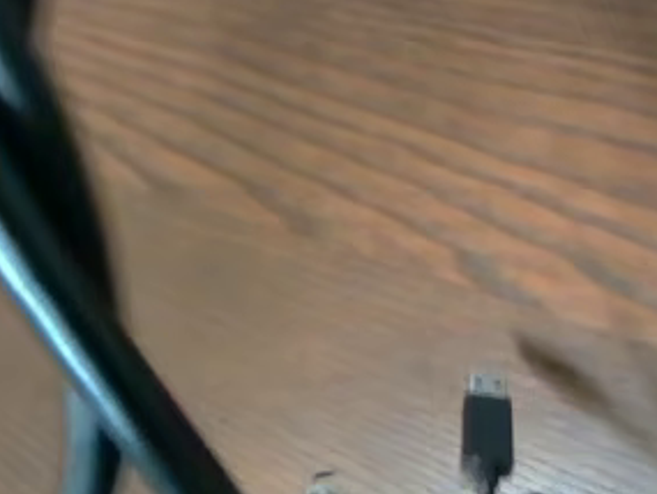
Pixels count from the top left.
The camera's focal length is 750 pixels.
**Question:** Which is farther from the spot the photo was taken from, the surface at <337, 262> or the surface at <199, 148>? Tell me briefly.
**Answer:** The surface at <199, 148> is further.

**Question:** How far is the surface at <337, 262> located from the surface at <365, 5>? Tell me briefly.
**Answer:** I get 10.8 centimetres.

**Question:** Find the depth of the surface at <12, 315>. Tell me briefly.
**Answer:** About 41.2 centimetres from the camera.

